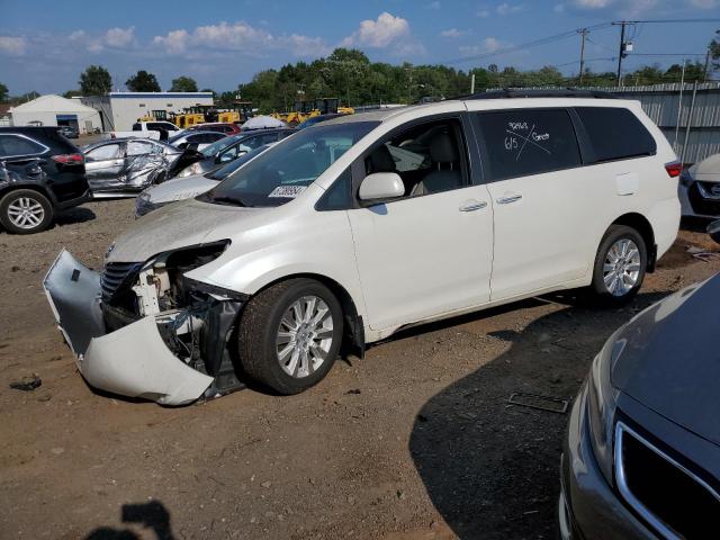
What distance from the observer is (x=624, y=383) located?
2.09m

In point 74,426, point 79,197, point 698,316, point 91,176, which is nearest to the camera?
point 698,316

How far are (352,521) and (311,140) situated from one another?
299cm

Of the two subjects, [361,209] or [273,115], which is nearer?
[361,209]

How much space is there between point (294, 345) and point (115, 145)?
465 inches

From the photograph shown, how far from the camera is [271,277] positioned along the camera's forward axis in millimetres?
3730

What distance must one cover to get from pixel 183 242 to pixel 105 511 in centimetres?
161

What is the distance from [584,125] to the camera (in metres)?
5.16

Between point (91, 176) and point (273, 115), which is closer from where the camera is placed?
point (91, 176)

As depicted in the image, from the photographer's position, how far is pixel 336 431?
3600mm

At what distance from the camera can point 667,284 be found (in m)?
6.52

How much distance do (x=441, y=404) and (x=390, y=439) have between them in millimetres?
521

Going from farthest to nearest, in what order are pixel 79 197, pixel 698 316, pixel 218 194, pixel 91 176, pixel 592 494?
1. pixel 91 176
2. pixel 79 197
3. pixel 218 194
4. pixel 698 316
5. pixel 592 494

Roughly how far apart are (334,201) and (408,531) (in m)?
2.12

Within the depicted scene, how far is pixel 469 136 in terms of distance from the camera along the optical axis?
4.54 m

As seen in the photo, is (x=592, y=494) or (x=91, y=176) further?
(x=91, y=176)

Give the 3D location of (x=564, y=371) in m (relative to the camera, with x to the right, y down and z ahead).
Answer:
(1.47, 0.73, 4.30)

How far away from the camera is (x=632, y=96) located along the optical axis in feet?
52.5

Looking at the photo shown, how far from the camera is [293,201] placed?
13.0ft

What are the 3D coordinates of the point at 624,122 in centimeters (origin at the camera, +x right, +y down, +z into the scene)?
(240, -134, 543)

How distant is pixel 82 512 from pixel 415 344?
8.75 ft

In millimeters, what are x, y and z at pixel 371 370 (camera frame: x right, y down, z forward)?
(87, 739, 4398)

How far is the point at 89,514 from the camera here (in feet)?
9.62
